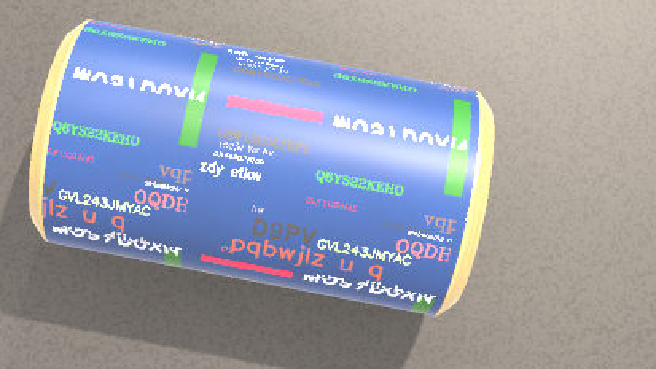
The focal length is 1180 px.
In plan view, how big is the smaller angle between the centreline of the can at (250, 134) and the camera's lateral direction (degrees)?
10

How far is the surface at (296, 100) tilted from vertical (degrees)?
64

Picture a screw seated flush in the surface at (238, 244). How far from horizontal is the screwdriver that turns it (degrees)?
39

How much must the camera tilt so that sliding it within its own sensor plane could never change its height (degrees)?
9

